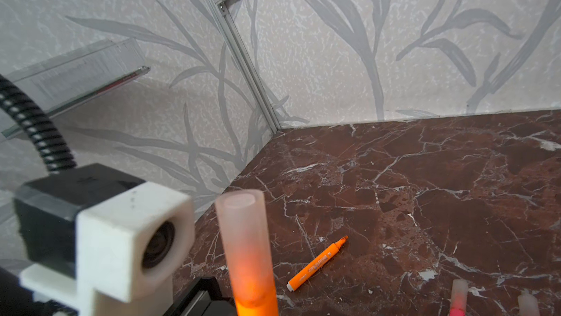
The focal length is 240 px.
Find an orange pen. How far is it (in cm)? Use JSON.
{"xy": [322, 259], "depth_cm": 37.7}
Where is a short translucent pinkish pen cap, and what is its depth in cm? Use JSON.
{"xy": [530, 314], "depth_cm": 23.8}
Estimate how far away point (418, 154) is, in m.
0.480
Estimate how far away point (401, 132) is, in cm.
55.3
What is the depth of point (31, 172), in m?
0.437
